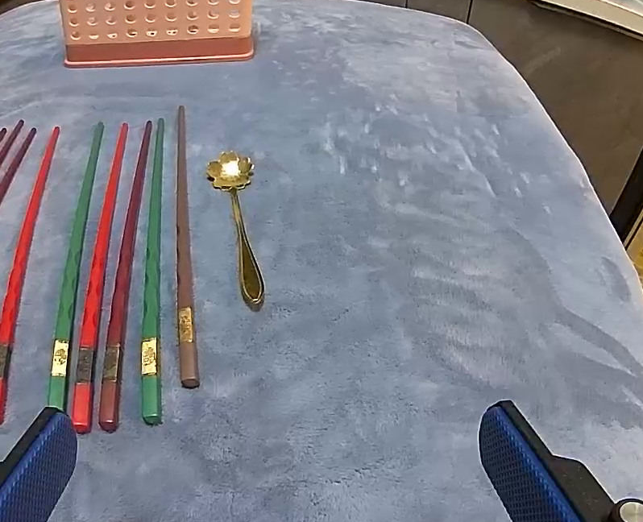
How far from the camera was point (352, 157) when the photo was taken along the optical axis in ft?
1.10

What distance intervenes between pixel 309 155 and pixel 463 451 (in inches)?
8.50

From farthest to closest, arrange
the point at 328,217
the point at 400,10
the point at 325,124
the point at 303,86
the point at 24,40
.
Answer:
the point at 400,10 > the point at 24,40 > the point at 303,86 > the point at 325,124 > the point at 328,217

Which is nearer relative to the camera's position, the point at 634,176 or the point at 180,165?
the point at 180,165

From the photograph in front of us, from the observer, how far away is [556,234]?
30.7cm

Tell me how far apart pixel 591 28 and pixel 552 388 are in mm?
895

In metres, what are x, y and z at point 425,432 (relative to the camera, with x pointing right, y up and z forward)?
(0.045, -0.072, 0.200)

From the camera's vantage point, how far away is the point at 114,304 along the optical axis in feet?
0.73

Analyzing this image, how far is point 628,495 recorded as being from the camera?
18.3cm

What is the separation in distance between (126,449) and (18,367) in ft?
0.22

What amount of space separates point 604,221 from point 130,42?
0.43 metres

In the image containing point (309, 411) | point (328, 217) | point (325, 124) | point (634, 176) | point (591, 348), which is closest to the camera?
point (309, 411)

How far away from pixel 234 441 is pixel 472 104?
364mm

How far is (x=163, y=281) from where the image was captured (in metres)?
0.24

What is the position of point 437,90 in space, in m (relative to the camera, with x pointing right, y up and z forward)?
(0.109, 0.157, 0.436)

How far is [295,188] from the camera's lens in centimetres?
30.5

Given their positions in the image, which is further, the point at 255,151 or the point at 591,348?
the point at 255,151

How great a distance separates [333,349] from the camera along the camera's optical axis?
226mm

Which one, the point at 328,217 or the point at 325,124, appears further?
the point at 325,124

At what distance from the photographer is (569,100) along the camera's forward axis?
3.040 feet

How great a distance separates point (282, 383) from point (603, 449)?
158 mm

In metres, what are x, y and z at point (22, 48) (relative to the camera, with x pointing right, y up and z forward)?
(-0.327, 0.241, 0.449)

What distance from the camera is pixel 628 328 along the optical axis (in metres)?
0.26
